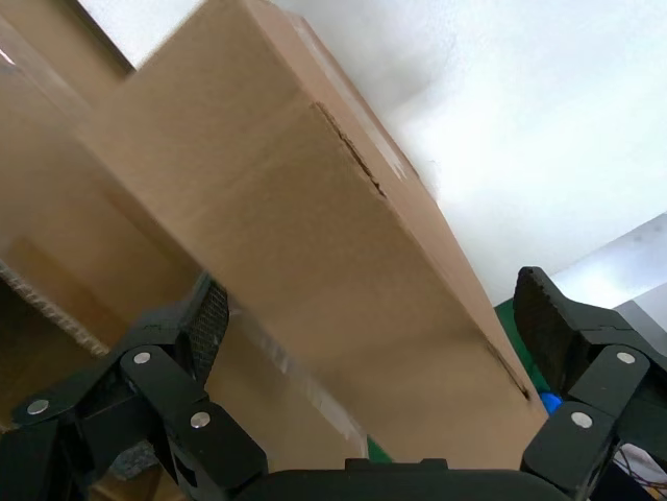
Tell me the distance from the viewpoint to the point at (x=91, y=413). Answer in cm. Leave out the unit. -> 9.5
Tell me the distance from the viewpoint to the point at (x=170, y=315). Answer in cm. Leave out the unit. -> 12.7
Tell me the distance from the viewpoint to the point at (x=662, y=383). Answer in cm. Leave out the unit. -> 10.2
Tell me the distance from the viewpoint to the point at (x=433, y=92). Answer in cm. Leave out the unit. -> 29.2
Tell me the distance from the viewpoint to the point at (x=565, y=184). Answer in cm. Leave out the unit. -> 33.5
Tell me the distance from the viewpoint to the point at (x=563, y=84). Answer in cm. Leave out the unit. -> 29.6
